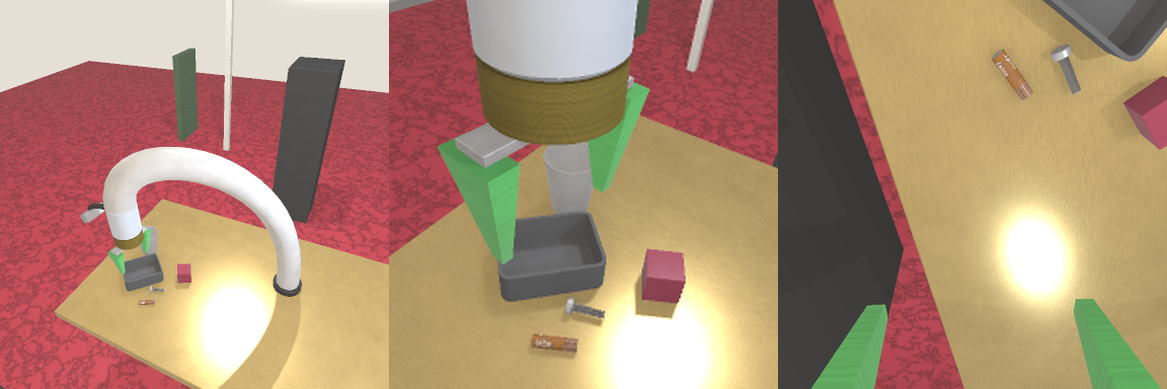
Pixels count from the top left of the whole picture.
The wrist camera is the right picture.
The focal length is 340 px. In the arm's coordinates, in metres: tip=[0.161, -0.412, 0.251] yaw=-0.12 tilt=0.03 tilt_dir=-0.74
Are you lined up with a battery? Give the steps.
Battery: at (1012, 75)
Going straight down, the gripper lands at: (970, 114)
Error right in the picture ≈ 0.041 m
Error up in the picture ≈ 0.041 m
Picture right, in the arm's axes = (cos(yaw), sin(yaw)) = (cos(-0.12), sin(-0.12)) = (0.993, -0.120)
Picture up, in the arm's axes = (-sin(yaw), cos(yaw)) = (0.120, 0.993)
Move = error right * picture right + error up * picture up = 0.041 * (0.993, -0.120) + 0.041 * (0.120, 0.993) = (0.046, 0.036) m
Target = tip + move = (0.161, -0.412) + (0.046, 0.036) = (0.207, -0.376) m
Length of the move = sqrt(0.046^2 + 0.036^2) = 0.058 m
Lined up (within 0.02 m)? 0.058 >= 0.02, so no
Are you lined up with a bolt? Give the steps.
Bolt: at (1066, 67)
Going straight down, the gripper lands at: (970, 114)
Error right in the picture ≈ 0.093 m
Error up in the picture ≈ 0.047 m
Picture right, in the arm's axes = (cos(yaw), sin(yaw)) = (cos(-0.12), sin(-0.12)) = (0.993, -0.120)
Picture up, in the arm's axes = (-sin(yaw), cos(yaw)) = (0.120, 0.993)
Move = error right * picture right + error up * picture up = 0.093 * (0.993, -0.120) + 0.047 * (0.120, 0.993) = (0.098, 0.036) m
Target = tip + move = (0.161, -0.412) + (0.098, 0.036) = (0.259, -0.376) m
Length of the move = sqrt(0.098^2 + 0.036^2) = 0.104 m
Lined up (within 0.02 m)? 0.104 >= 0.02, so no
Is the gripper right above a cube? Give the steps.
Cube: at (1163, 111)
Going straight down, the gripper lands at: (970, 114)
Error right in the picture ≈ 0.180 m
Error up in the picture ≈ 0.012 m
Picture right, in the arm's axes = (cos(yaw), sin(yaw)) = (cos(-0.12), sin(-0.12)) = (0.993, -0.120)
Picture up, in the arm's axes = (-sin(yaw), cos(yaw)) = (0.120, 0.993)
Move = error right * picture right + error up * picture up = 0.180 * (0.993, -0.120) + 0.012 * (0.120, 0.993) = (0.180, -0.010) m
Target = tip + move = (0.161, -0.412) + (0.180, -0.010) = (0.341, -0.422) m
Length of the move = sqrt(0.180^2 + (-0.010)^2) = 0.180 m
Lined up (within 0.02 m)? 0.180 >= 0.02, so no
